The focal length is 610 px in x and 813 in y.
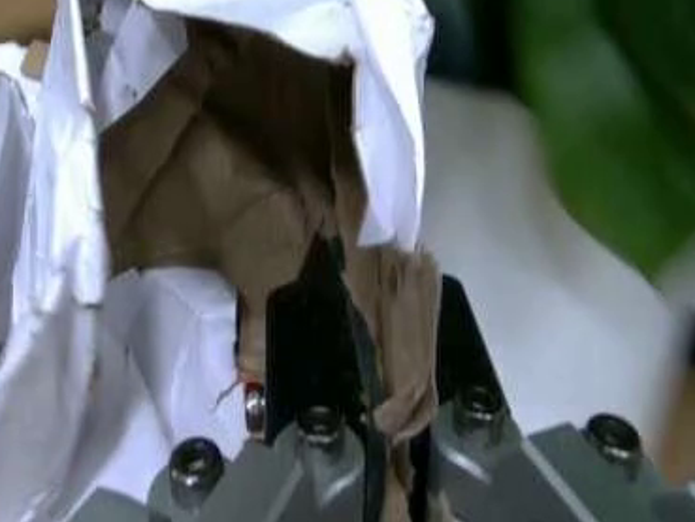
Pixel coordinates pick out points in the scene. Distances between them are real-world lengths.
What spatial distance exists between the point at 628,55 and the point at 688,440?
626 millimetres

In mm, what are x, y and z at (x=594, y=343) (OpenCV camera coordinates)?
(206, 52, 537)

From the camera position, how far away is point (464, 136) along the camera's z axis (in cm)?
48.6

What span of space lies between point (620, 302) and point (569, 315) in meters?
0.04

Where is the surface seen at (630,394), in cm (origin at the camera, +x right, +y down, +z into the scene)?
(25.1, 9.0, 57.4)

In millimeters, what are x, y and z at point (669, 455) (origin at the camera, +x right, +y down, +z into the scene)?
(411, 187, 826)

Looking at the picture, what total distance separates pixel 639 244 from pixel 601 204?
29 millimetres

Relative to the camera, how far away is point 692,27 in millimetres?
341

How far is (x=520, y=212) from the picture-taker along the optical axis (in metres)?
0.49

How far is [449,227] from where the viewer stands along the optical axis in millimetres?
522

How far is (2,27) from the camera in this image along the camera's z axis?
65.7cm

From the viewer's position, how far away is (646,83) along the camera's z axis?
36.4 cm

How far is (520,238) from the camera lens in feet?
1.65

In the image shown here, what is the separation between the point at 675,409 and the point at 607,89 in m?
0.64

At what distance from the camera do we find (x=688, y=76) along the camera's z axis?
34.7cm

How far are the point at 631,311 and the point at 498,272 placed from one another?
0.12 metres

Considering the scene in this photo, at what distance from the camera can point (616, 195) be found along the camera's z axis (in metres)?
0.38
